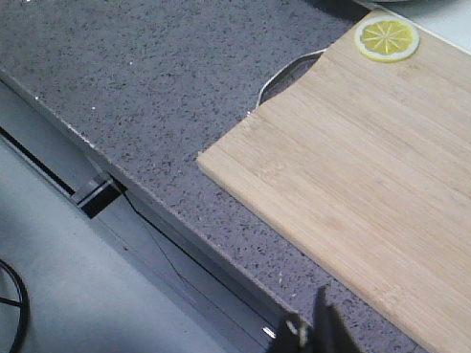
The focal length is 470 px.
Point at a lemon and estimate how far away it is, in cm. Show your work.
Pixel: (387, 38)
Endpoints: (354, 38), (418, 38)
Span in pixels = 418 - 354 = 64 px
Physical span ≈ 5.8 cm
Distance = focal length × physical span / span in pixels = 470 × 5.8 / 64 = 42.6 cm
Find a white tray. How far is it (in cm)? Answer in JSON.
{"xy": [463, 23], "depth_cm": 46.2}
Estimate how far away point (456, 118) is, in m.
0.388
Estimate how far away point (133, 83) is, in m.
0.435
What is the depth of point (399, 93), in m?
0.403
